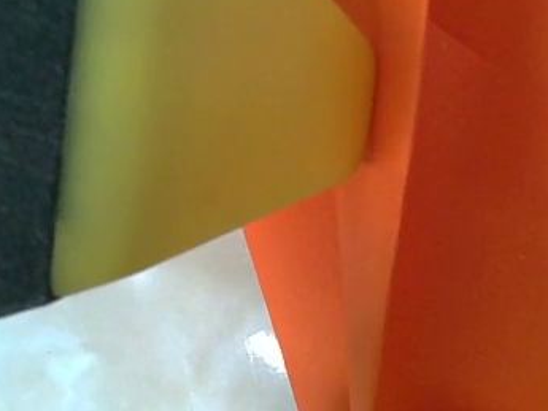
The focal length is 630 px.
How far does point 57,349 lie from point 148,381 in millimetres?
26

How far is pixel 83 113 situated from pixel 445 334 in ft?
0.21

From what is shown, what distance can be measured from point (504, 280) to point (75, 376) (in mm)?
95

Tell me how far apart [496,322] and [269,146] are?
44 millimetres

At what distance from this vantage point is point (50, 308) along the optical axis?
0.459 ft

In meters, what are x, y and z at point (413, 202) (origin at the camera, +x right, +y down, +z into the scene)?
(0.019, 0.000, 0.085)

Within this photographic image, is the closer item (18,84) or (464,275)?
(18,84)

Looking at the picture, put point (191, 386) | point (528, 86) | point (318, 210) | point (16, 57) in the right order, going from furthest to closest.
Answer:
point (191, 386)
point (318, 210)
point (528, 86)
point (16, 57)

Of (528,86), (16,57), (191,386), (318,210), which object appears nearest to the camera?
(16,57)

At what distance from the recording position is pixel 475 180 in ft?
0.27

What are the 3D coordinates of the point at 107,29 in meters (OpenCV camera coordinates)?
(-0.010, -0.010, 0.039)

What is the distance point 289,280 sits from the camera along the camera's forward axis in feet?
0.34

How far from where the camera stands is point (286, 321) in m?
0.10

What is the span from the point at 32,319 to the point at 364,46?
0.10m

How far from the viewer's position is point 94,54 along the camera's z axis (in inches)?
1.50

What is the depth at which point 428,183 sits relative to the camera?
84 mm

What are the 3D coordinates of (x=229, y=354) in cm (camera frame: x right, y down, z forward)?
(-0.8, 2.7, 11.4)

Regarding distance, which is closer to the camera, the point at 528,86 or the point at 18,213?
the point at 18,213

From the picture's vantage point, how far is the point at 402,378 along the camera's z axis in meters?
0.09

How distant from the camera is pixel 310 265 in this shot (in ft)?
0.33

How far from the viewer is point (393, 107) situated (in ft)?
0.28

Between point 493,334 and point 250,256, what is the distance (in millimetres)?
44

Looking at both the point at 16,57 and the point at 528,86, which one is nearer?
the point at 16,57
